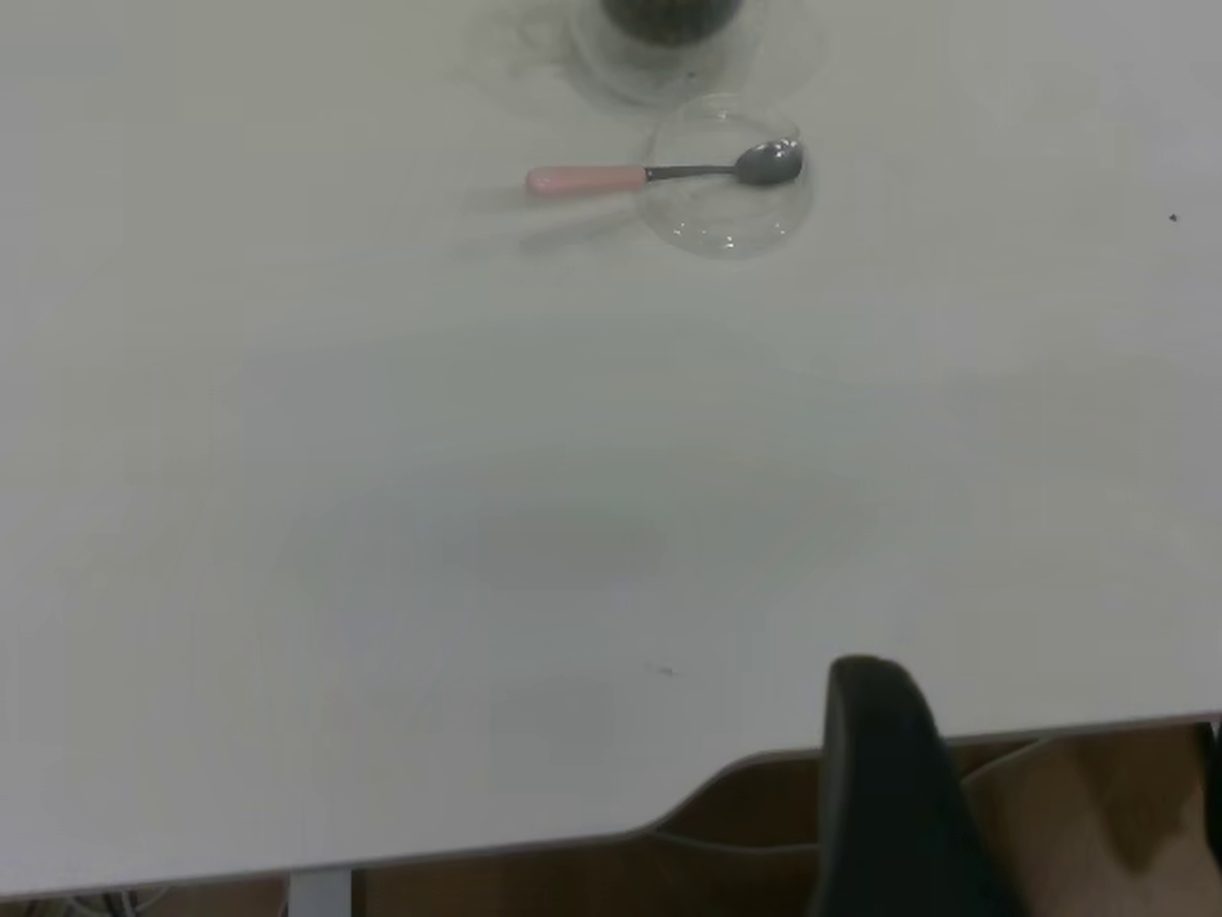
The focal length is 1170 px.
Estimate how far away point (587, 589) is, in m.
0.49
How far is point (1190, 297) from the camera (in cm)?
55.3
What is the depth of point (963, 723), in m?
0.47
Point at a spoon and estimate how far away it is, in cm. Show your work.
Position in the image: (770, 163)
Endpoints: (532, 191), (803, 159)
Size in the image = √((803 − 532)² + (191 − 159)²) = 273 px
Real size ≈ 13.4 cm
Distance = focal length × real size / size in the image = 1170 × 13.4 / 273 = 57.4 cm
